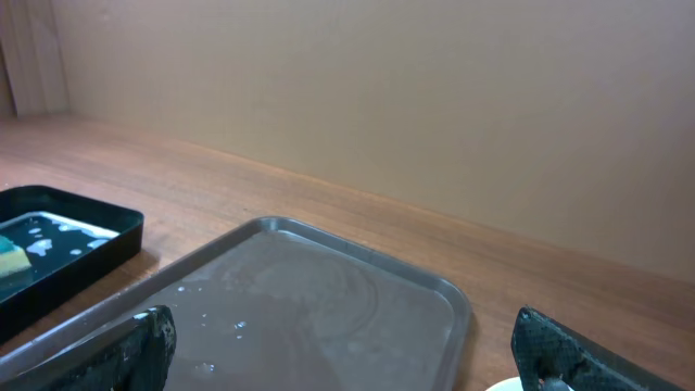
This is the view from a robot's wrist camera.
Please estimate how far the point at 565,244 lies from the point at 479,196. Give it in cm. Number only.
15.9
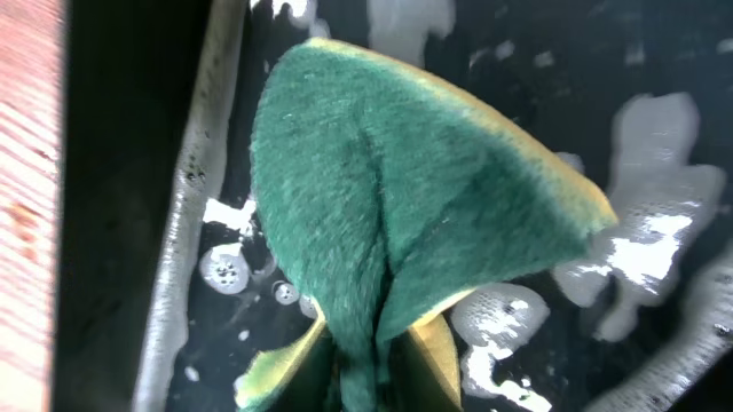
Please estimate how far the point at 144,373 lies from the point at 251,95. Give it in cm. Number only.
12.0
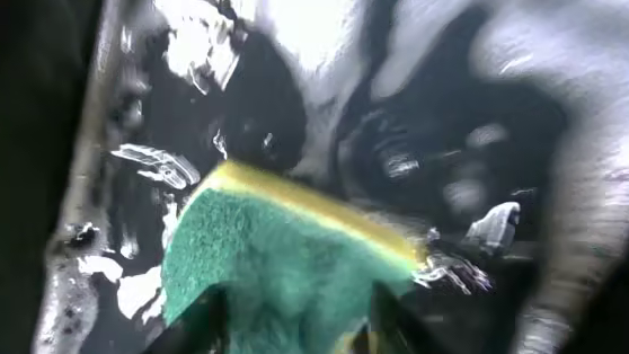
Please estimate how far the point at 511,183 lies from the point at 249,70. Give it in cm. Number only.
9.0
